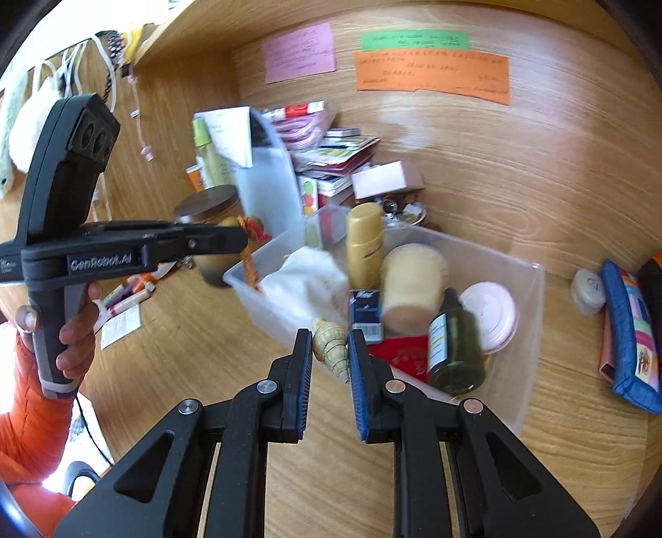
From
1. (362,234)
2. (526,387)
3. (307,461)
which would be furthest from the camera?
(362,234)

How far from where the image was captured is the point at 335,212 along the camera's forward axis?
1.011 ft

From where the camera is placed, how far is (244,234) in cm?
16.3

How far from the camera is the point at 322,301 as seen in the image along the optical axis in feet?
0.66

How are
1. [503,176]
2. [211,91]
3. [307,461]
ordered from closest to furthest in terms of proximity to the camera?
[307,461] < [503,176] < [211,91]

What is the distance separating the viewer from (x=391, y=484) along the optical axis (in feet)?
0.44

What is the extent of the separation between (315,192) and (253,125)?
115mm

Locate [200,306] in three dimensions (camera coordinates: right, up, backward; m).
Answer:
(-0.166, -0.042, -0.303)

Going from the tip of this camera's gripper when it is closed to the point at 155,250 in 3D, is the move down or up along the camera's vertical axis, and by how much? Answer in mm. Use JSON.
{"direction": "up", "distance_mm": 49}

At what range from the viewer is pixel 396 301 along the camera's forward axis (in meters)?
0.20

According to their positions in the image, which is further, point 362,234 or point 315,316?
point 362,234

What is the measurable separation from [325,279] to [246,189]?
243 mm

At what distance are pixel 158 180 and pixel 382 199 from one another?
0.36 meters

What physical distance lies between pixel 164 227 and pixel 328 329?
143 mm

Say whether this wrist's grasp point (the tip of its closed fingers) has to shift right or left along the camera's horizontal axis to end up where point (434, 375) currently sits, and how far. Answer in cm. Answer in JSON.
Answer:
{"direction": "right", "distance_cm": 6.9}

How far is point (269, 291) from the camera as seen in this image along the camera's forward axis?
0.593 feet

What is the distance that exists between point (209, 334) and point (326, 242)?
0.608 ft

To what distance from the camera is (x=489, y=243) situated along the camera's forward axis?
31.1cm

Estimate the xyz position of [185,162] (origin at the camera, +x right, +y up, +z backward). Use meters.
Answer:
(-0.252, 0.200, -0.375)

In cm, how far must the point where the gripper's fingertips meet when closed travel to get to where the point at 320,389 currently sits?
10.0

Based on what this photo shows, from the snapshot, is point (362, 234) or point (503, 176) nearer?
point (362, 234)

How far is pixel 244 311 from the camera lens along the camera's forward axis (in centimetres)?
28.9

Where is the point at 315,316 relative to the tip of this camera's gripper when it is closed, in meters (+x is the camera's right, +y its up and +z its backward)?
(-0.009, 0.006, -0.055)

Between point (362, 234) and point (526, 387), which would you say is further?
point (362, 234)

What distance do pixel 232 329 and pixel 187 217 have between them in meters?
0.14

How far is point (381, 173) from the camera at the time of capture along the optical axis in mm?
287

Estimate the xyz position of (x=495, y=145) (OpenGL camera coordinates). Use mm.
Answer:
(208, 160, -234)
